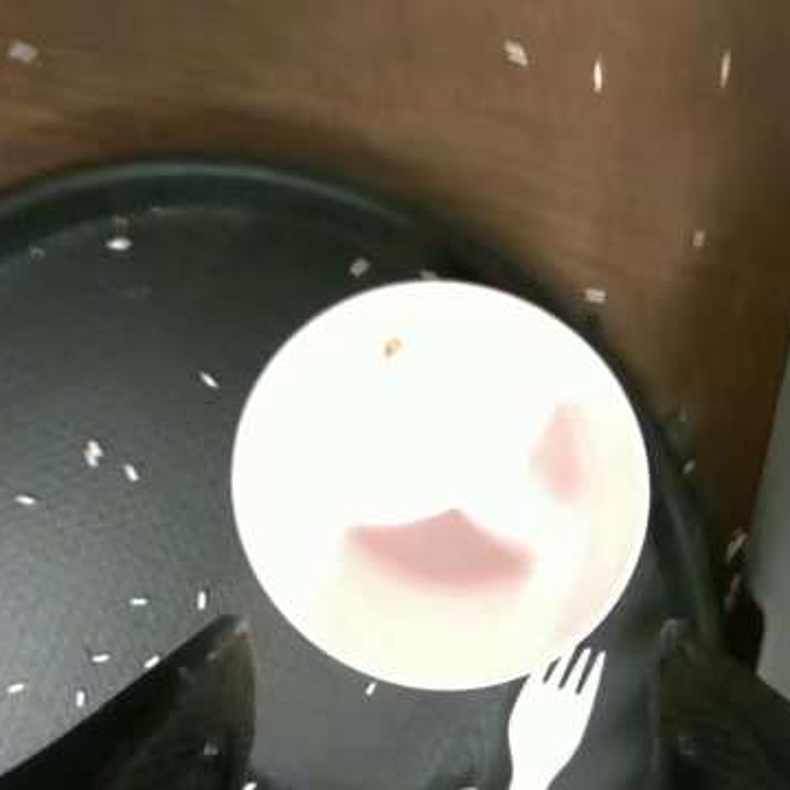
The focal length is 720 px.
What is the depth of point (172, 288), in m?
0.25
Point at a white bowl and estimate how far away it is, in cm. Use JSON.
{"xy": [439, 516], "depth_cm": 22.7}
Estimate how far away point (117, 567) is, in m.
0.27
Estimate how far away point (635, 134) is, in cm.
23.7
